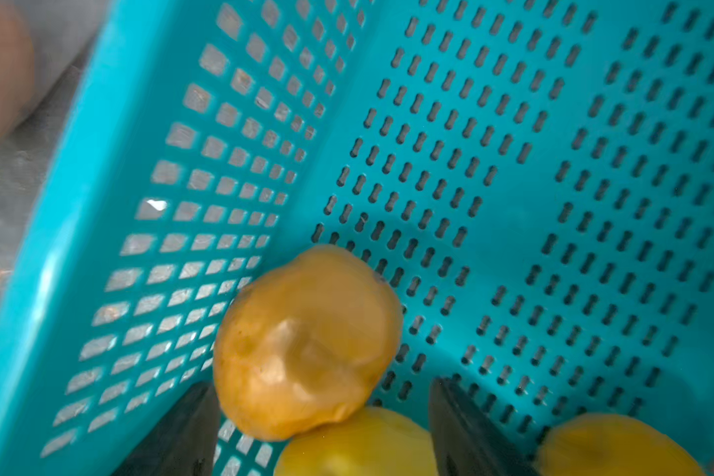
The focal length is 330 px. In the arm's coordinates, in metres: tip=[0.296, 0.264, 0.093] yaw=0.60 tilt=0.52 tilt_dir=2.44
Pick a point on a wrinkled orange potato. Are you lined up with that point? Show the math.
Wrinkled orange potato: at (310, 328)
Spot straight below the gripper: (336, 358)
Error right in the image ≈ -0.009 m
Error up in the image ≈ 0.010 m
Image right, in the arm's axes = (cos(yaw), sin(yaw)) = (cos(0.60), sin(0.60)) = (0.825, 0.565)
Image up, in the arm's axes = (-sin(yaw), cos(yaw)) = (-0.565, 0.825)
Move = error right * image right + error up * image up = -0.009 * (0.825, 0.565) + 0.010 * (-0.565, 0.825) = (-0.013, 0.003) m
Goal = tip + move = (0.296, 0.264) + (-0.013, 0.003) = (0.283, 0.267) m
Distance to move = sqrt((-0.013)^2 + 0.003^2) = 0.013 m
Lined up (within 0.02 m)? 0.013 < 0.02, so yes
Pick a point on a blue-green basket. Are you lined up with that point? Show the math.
Blue-green basket: at (506, 101)
Spot straight below the gripper: (336, 358)
Error right in the image ≈ 0.076 m
Error up in the image ≈ 0.100 m
Image right, in the arm's axes = (cos(yaw), sin(yaw)) = (cos(0.60), sin(0.60)) = (0.825, 0.565)
Image up, in the arm's axes = (-sin(yaw), cos(yaw)) = (-0.565, 0.825)
Move = error right * image right + error up * image up = 0.076 * (0.825, 0.565) + 0.100 * (-0.565, 0.825) = (0.006, 0.125) m
Goal = tip + move = (0.296, 0.264) + (0.006, 0.125) = (0.302, 0.389) m
Distance to move = sqrt(0.006^2 + 0.125^2) = 0.125 m
Lined up (within 0.02 m)? 0.125 >= 0.02, so no
